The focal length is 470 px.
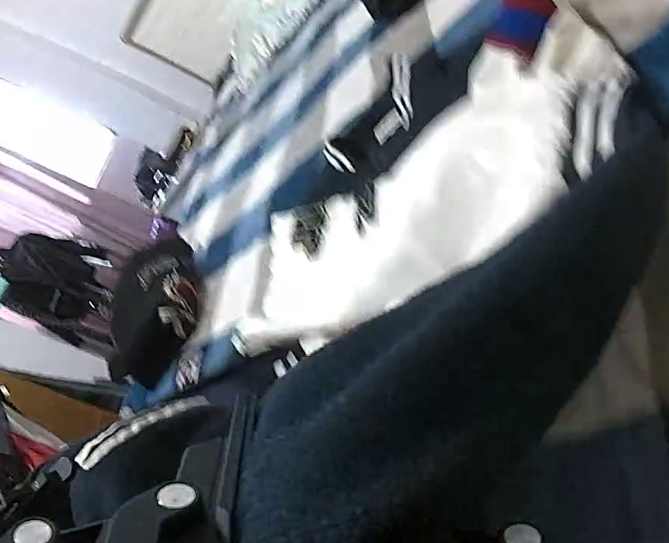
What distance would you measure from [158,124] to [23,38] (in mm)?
937

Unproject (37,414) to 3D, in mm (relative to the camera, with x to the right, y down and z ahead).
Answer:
(-1500, 725, 1950)

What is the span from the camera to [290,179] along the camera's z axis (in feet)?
2.85

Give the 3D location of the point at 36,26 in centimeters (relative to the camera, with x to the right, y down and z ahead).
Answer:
(-148.8, -130.4, 180.4)

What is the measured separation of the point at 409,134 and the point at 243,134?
0.94 metres

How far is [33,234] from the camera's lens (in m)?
2.63

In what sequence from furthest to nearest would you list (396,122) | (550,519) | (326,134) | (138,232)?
1. (138,232)
2. (326,134)
3. (396,122)
4. (550,519)

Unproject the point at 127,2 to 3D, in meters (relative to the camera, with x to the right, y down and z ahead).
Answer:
(-0.920, -1.277, 1.759)

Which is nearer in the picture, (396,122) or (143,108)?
(396,122)

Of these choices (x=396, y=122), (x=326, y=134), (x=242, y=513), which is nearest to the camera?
(x=242, y=513)

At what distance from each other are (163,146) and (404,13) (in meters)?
2.10

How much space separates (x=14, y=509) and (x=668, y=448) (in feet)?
1.78

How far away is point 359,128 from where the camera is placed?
0.65m

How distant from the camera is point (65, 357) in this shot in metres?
2.53

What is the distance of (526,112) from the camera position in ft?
1.13

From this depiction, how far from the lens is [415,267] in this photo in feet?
1.29

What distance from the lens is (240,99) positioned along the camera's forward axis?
1658 mm

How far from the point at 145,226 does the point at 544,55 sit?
4.76 metres

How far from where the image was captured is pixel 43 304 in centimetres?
258.6

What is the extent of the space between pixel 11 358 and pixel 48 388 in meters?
0.47

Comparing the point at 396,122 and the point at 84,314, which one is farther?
the point at 84,314

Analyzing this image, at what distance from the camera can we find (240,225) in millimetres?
989

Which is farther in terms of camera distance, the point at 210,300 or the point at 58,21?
the point at 58,21
